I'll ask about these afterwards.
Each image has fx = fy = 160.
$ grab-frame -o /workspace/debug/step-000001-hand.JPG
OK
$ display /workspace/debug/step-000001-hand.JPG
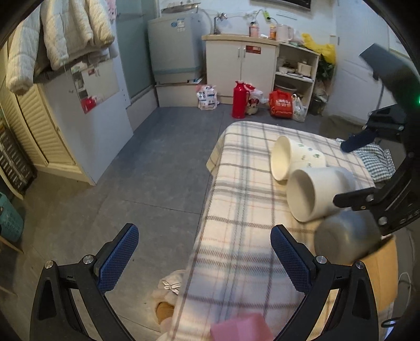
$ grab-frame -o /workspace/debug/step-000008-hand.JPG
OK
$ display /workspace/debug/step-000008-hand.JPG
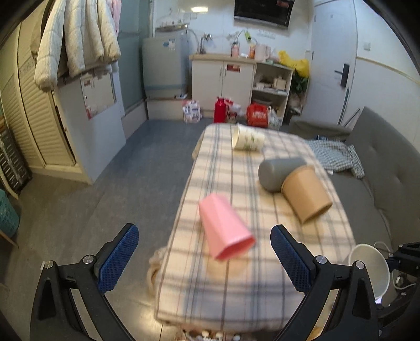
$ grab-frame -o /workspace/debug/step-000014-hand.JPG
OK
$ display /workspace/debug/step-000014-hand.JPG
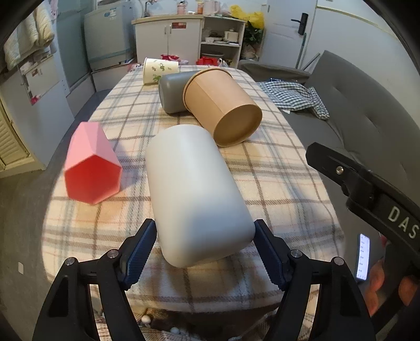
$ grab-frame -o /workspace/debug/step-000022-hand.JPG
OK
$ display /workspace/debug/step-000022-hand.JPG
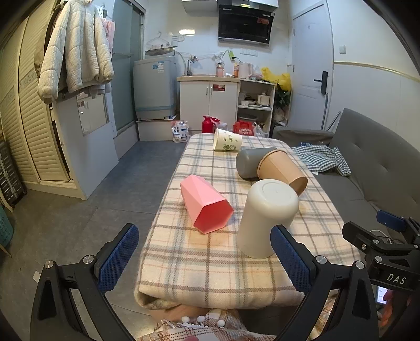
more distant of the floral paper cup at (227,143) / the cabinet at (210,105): The cabinet.
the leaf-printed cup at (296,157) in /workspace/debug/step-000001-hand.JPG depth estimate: 20.8 centimetres.
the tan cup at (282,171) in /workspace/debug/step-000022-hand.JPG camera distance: 28.9 centimetres.
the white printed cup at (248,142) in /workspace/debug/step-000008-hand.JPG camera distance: 41.6 centimetres.
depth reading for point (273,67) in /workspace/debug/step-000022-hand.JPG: 174.5 centimetres.
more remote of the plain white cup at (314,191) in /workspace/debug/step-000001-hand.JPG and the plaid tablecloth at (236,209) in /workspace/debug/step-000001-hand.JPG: The plaid tablecloth.
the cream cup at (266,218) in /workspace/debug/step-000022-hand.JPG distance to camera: 16.7 centimetres.
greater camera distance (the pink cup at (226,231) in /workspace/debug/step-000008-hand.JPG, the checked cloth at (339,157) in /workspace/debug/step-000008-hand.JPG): The checked cloth.
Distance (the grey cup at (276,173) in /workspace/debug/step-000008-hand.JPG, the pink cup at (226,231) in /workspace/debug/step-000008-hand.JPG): 16.6 centimetres.
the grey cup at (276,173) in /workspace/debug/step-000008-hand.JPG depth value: 29.6 centimetres.
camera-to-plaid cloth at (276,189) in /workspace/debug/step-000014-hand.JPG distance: 18.3 centimetres.
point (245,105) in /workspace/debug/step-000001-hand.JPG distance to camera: 132.8 centimetres.
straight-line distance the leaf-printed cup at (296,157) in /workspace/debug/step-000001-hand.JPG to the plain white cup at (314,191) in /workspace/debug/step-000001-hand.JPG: 7.1 centimetres.
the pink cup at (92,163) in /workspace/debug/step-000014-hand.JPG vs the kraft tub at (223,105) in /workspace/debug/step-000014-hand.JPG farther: The kraft tub.
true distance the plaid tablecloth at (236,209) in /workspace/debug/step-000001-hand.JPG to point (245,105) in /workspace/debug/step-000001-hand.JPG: 136.4 centimetres.
